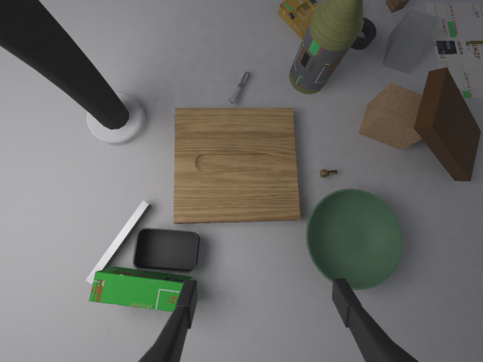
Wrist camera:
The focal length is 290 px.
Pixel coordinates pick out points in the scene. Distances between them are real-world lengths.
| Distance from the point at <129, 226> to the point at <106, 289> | 9.8 centimetres |
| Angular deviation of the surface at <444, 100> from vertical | 55 degrees |
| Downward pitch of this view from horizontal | 78 degrees |
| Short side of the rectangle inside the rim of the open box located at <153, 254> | 5.5 centimetres |
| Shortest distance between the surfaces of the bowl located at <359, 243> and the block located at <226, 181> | 1.4 centimetres |
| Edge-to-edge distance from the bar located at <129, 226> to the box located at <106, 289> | 0.8 centimetres |
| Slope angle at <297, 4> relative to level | 13 degrees |
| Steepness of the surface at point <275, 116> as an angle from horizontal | 0 degrees |
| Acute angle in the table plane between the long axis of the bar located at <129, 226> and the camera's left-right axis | 58 degrees |
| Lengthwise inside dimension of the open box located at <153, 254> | 8.5 centimetres |
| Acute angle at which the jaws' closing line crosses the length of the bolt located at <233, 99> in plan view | 64 degrees |
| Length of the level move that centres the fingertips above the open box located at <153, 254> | 10.2 centimetres |
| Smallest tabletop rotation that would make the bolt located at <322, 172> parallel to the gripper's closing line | 8 degrees |
